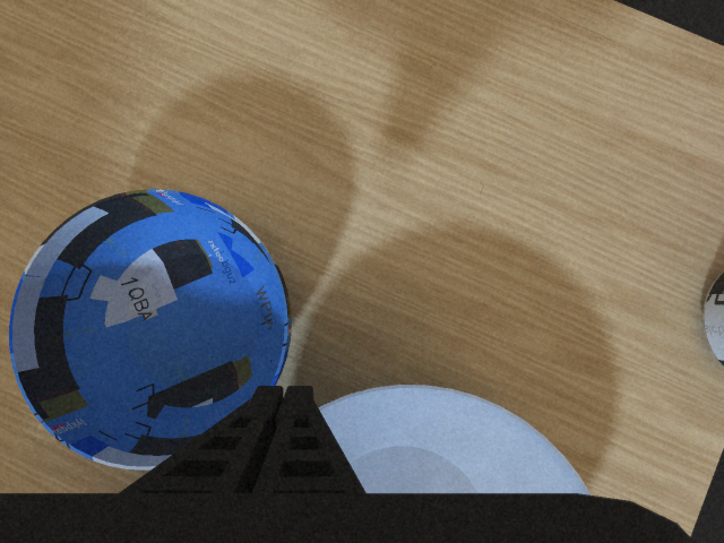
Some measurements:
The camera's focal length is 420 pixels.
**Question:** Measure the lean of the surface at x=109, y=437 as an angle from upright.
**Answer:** 11°

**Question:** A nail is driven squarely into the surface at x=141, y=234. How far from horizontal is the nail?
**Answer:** 32°

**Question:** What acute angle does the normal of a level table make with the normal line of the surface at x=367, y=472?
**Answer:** 0°

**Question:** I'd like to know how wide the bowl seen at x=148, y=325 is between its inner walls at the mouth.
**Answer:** 8.6 centimetres

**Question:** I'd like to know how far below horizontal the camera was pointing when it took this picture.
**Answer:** 85°

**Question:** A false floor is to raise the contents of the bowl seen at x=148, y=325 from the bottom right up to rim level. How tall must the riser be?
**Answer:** 3.6 centimetres

